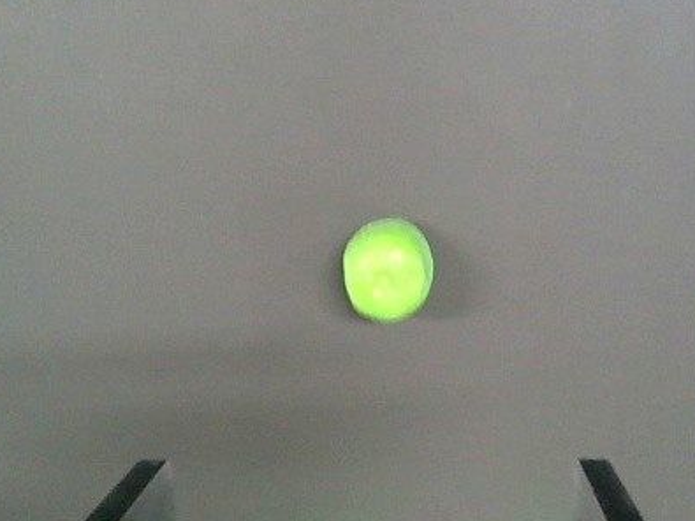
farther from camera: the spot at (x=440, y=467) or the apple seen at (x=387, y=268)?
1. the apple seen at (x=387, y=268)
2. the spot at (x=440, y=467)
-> 2
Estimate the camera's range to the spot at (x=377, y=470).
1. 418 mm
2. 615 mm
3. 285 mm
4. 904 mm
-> 2
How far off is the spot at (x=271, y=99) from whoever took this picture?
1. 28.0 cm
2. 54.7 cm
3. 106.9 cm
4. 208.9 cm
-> 2
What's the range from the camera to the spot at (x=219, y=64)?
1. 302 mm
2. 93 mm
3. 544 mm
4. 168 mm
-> 3
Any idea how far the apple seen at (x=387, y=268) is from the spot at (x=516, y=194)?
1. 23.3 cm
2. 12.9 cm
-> 2
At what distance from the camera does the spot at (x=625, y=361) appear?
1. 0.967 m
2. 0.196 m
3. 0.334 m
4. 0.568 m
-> 4
